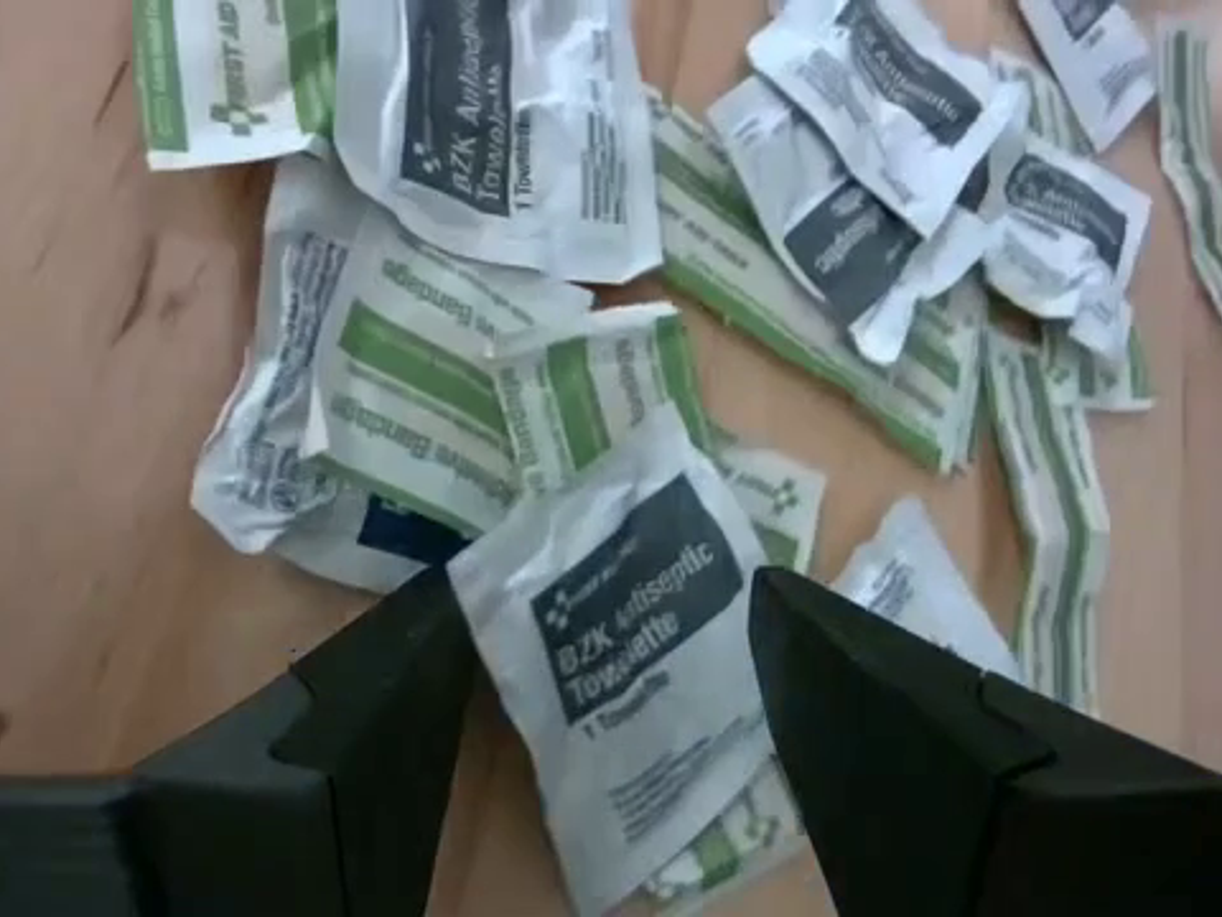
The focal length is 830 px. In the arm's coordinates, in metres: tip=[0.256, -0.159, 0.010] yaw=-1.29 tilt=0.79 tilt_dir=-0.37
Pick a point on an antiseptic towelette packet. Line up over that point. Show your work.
Antiseptic towelette packet: pixel (622, 648)
Where the gripper would land: (605, 610)
Error right in the picture ~ 0.003 m
Error up in the picture ~ -0.005 m
Picture right, in the arm's axes = (cos(yaw), sin(yaw)) = (cos(-1.29), sin(-1.29)) = (0.277, -0.961)
Picture up, in the arm's axes = (-sin(yaw), cos(yaw)) = (0.961, 0.277)
Move = error right * picture right + error up * picture up = 0.003 * (0.277, -0.961) + (-0.005) * (0.961, 0.277) = (-0.004, -0.004) m
Goal = tip + move = (0.256, -0.159) + (-0.004, -0.004) = (0.252, -0.163) m
Distance to move = sqrt((-0.004)**2 + (-0.004)**2) = 0.006 m
Lined up already (within 0.02 m)? 0.006 < 0.02, so yes
